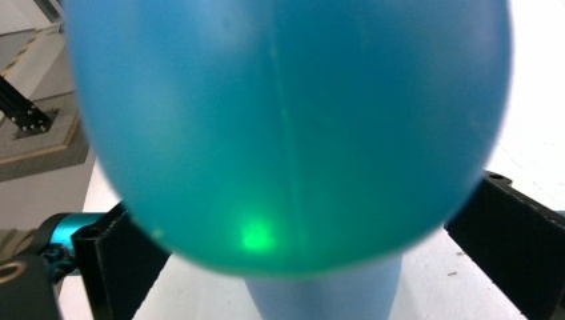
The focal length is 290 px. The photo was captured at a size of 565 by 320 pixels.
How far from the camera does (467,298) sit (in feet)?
0.467

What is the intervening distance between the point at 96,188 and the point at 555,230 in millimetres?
268

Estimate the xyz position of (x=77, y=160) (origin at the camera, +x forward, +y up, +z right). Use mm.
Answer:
(1288, -6, -913)

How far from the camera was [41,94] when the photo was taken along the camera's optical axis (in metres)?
1.687

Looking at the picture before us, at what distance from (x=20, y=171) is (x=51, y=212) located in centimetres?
36.4

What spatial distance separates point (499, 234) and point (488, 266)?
1.1 cm

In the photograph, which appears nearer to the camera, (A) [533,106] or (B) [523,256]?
(B) [523,256]

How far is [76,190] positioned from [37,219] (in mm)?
162

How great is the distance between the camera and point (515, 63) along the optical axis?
0.245 meters

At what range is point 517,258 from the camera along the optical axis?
0.073 metres

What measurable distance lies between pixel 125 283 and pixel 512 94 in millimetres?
278

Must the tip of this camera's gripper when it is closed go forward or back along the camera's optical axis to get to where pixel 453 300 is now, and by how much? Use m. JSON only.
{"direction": "forward", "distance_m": 0.030}

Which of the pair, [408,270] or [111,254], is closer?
[111,254]

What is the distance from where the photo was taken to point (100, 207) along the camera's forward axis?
219mm

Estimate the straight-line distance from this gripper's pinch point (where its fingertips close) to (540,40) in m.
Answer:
0.290

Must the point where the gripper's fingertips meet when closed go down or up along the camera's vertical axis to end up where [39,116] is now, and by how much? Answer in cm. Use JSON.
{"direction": "up", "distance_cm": 21.7}

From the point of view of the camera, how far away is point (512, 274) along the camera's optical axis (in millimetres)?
75

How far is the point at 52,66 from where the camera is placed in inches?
74.80

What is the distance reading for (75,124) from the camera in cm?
144.1

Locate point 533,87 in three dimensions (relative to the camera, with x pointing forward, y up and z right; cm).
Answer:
(22.4, 5.6, 19.6)

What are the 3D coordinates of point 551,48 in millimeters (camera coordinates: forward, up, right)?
(249, 96, 233)

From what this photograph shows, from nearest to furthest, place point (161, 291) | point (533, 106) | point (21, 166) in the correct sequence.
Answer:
point (161, 291), point (533, 106), point (21, 166)

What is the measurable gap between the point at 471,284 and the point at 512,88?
168 mm

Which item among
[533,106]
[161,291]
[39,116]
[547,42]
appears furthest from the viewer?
[39,116]

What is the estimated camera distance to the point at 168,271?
17.6 cm

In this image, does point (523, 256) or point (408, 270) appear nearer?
point (523, 256)

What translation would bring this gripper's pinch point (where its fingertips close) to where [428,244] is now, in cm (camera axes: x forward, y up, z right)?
(4.9, -4.1, 7.3)
